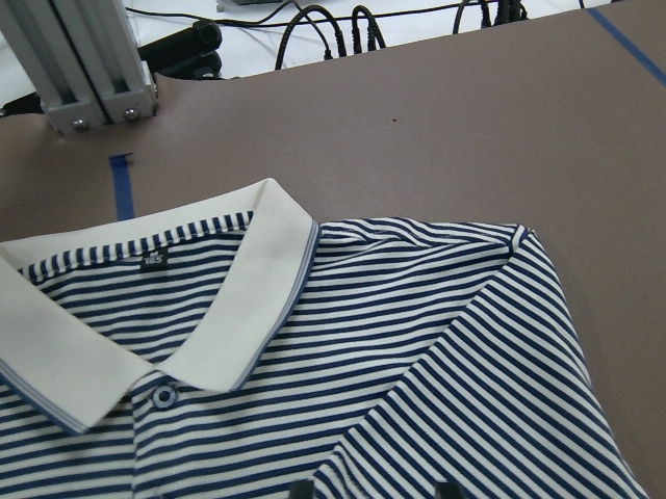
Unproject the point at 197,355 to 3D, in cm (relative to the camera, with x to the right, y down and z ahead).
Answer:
(-6.7, 5.2, 23.4)

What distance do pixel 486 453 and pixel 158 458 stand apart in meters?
0.145

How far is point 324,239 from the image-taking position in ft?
0.895

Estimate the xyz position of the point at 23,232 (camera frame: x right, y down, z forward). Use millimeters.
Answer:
(-183, -9, 283)

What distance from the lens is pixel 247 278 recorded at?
0.258 meters

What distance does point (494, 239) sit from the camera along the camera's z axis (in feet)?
0.890

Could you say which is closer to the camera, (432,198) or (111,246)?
(111,246)

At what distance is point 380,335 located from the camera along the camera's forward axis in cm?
25.1

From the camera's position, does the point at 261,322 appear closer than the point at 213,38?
Yes

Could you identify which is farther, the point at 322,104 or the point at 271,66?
the point at 271,66

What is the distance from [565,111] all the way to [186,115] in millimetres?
271

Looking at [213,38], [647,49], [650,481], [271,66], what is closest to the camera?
[650,481]

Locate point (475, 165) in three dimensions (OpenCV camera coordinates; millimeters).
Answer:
(93, -54, 317)

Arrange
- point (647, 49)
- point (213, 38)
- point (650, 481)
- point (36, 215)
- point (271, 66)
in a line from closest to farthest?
1. point (650, 481)
2. point (36, 215)
3. point (647, 49)
4. point (213, 38)
5. point (271, 66)

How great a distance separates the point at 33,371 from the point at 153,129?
0.568ft

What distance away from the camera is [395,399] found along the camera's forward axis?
229mm

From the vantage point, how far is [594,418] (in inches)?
8.45

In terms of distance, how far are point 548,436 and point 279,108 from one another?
26.2 cm

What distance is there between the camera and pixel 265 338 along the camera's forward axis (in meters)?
0.237

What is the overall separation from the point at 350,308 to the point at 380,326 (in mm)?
19

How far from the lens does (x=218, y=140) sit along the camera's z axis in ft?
1.069

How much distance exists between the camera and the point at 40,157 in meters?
0.313

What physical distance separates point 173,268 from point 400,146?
16.7cm
